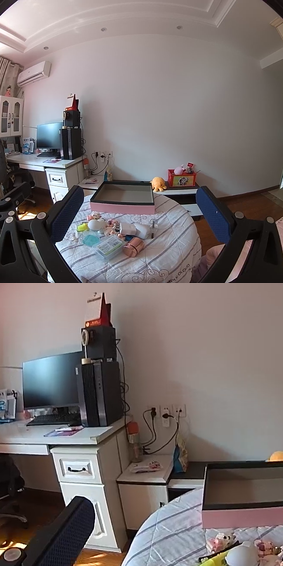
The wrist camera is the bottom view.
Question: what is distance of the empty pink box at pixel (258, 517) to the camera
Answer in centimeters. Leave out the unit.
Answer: 47.5

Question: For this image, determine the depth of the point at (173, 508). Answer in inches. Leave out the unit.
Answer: 23.8

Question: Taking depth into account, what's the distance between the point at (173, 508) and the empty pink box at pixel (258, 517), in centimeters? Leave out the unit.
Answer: 20.7

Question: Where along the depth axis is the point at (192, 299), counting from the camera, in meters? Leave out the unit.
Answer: 1.536

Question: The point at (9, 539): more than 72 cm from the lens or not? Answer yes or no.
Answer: yes

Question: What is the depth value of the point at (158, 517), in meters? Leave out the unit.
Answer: 0.574

